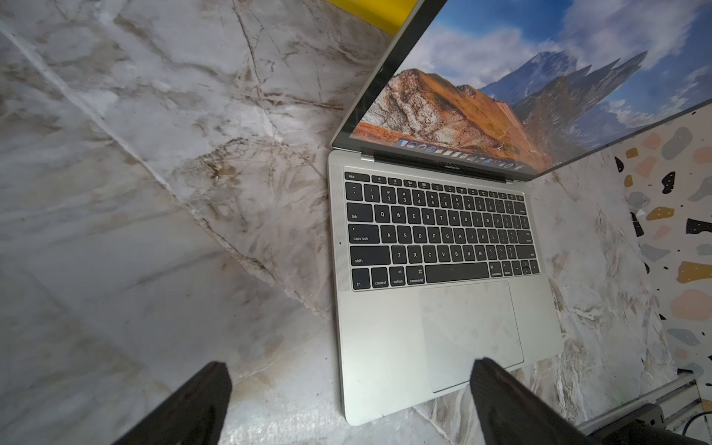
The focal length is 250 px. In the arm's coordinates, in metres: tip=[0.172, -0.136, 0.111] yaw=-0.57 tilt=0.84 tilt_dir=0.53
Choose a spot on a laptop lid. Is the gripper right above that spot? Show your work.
Laptop lid: pixel (505, 87)
Where the gripper would land: (289, 338)
Gap right in the picture ≈ 0.120 m
Gap up in the picture ≈ 0.165 m
Picture right, in the arm's axes = (cos(yaw), sin(yaw)) = (cos(-0.57), sin(-0.57)) = (0.842, -0.540)
Picture up, in the arm's axes = (-sin(yaw), cos(yaw)) = (0.540, 0.842)
Move = gap right * picture right + gap up * picture up = 0.120 * (0.842, -0.540) + 0.165 * (0.540, 0.842) = (0.190, 0.074) m
Goal = tip + move = (0.172, -0.136) + (0.190, 0.074) = (0.362, -0.062) m
Distance to move = sqrt(0.190^2 + 0.074^2) = 0.204 m
Lined up (within 0.02 m)? 0.204 >= 0.02, so no
